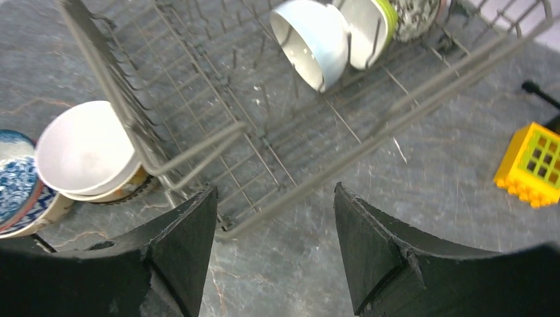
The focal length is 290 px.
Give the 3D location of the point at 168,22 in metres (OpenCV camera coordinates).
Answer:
(-0.196, -0.242, 0.503)

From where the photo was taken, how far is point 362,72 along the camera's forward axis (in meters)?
0.421

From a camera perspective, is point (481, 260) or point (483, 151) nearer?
point (481, 260)

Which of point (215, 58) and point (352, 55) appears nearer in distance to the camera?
point (352, 55)

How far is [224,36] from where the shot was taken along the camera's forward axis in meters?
0.497

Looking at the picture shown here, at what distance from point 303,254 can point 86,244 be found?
0.285m

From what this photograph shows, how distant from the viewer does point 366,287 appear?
9.5 cm

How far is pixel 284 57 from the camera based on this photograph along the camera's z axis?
0.480 m

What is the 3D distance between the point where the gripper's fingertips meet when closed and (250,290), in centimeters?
25.3

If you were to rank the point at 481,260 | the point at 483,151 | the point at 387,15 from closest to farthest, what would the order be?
the point at 481,260, the point at 387,15, the point at 483,151

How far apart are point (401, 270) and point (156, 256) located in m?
0.062

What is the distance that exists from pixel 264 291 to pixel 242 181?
0.145m

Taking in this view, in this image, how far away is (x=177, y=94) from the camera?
455mm

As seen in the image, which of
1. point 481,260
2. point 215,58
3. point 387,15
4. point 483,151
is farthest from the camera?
point 215,58

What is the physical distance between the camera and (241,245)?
1.220 ft

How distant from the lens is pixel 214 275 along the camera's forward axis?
0.359 metres

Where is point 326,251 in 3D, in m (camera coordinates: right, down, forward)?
(0.062, 0.120, 0.370)

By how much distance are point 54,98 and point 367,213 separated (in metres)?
0.537

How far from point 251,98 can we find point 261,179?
0.447ft

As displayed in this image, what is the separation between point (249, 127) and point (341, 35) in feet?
0.602

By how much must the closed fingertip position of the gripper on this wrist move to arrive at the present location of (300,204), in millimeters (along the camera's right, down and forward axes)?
(32, 45, 242)

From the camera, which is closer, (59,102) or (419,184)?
(419,184)

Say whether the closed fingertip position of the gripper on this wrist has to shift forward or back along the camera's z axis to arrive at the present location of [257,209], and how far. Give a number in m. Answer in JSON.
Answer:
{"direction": "forward", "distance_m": 0.240}

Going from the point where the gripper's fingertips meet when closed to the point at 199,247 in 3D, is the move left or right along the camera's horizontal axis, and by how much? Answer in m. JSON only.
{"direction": "left", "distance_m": 0.030}

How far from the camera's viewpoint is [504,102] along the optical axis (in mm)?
452

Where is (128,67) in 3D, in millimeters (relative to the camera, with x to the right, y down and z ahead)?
(-251, -153, 473)

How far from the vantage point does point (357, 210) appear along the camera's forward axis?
0.106m
